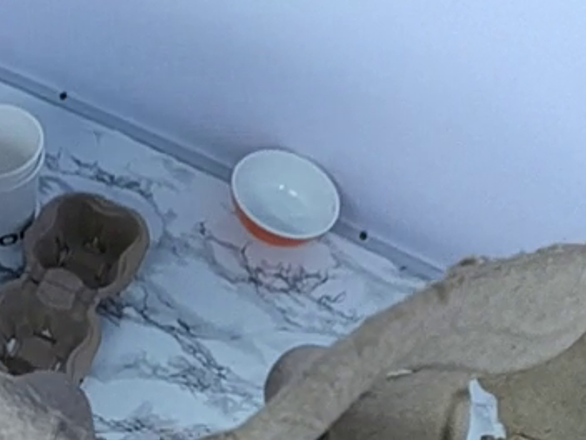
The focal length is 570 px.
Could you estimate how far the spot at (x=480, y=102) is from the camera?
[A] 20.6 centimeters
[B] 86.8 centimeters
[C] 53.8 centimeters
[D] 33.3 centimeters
[C] 53.8 centimeters
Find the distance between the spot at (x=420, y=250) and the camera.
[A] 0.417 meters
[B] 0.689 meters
[B] 0.689 meters
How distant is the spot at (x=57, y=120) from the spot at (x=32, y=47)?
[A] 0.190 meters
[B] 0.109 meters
[B] 0.109 meters
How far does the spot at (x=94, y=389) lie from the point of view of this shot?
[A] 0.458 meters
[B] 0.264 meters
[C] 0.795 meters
[A] 0.458 meters
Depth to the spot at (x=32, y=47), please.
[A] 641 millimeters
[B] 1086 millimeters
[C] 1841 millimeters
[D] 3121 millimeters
[A] 641 millimeters
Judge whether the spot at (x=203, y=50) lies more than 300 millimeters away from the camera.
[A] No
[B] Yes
[B] Yes
